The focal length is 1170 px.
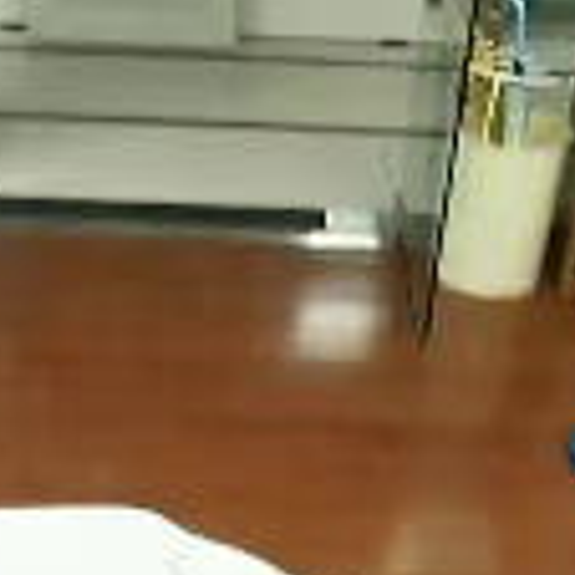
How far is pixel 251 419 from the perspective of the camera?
2.05 meters

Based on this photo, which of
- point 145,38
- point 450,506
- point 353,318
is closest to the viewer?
point 450,506

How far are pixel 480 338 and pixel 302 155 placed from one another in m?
0.91

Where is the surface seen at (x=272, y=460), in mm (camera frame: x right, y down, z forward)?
(-25, 290, 1944)

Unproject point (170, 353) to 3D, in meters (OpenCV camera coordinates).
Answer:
(-0.226, 0.127, 2.246)

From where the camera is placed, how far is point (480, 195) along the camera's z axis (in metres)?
2.52

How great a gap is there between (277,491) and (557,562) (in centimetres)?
45.0

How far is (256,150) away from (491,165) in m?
0.80

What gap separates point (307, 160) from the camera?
120.09 inches

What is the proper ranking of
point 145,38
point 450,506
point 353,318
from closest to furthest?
point 450,506 < point 353,318 < point 145,38

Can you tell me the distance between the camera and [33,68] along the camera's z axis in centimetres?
325.9

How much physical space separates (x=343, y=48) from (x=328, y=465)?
1.62m

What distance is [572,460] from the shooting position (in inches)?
77.86

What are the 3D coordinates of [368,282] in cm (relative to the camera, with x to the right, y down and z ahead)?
(17.8, -1.0, 257.9)

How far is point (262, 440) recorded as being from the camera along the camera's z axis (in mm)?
1994

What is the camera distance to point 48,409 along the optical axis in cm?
205.8

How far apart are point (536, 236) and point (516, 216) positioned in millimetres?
87

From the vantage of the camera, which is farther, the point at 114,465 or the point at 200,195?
the point at 200,195

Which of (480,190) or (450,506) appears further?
(480,190)

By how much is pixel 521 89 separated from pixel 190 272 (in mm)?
788

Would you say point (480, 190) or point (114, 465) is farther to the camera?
point (480, 190)

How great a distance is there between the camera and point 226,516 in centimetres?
179.7

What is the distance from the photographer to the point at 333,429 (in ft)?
6.68
